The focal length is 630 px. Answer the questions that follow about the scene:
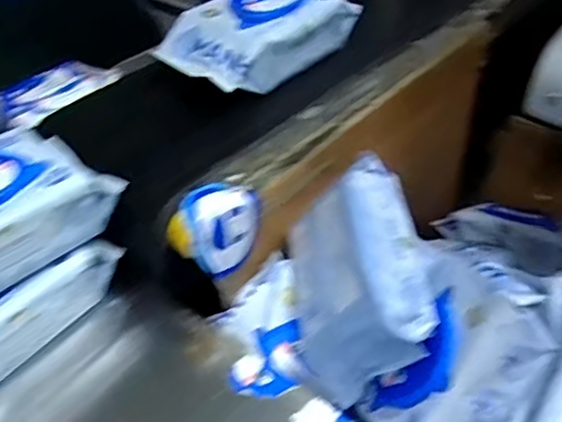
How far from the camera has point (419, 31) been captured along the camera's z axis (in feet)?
4.19

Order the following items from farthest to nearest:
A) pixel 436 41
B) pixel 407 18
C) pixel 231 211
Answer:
1. pixel 407 18
2. pixel 436 41
3. pixel 231 211

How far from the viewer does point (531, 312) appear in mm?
476

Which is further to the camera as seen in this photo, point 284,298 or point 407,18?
point 407,18

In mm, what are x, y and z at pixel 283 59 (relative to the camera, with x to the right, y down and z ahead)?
(3, -160, 661)

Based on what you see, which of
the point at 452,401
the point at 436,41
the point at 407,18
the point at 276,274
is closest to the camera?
the point at 452,401

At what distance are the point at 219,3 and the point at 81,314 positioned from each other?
35.7cm

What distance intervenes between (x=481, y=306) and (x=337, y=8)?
0.39m

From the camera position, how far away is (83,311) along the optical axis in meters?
0.57

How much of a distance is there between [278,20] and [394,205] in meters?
0.23

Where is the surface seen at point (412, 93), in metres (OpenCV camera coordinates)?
(0.182, -0.163, 0.861)

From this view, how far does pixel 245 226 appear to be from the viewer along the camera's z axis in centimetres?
55.6

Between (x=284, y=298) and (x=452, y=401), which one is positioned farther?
(x=284, y=298)

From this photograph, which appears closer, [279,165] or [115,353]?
[279,165]

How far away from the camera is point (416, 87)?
0.86 m

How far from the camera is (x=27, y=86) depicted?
2.266 feet

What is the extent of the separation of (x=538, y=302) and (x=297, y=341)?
0.709 ft

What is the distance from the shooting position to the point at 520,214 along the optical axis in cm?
91.2

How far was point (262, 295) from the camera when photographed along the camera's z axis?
1.948ft

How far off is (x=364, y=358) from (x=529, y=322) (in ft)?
0.43

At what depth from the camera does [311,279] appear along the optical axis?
0.57 meters

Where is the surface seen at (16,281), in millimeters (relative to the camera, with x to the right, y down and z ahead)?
(-211, 56, 507)

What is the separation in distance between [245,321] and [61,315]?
6.37 inches
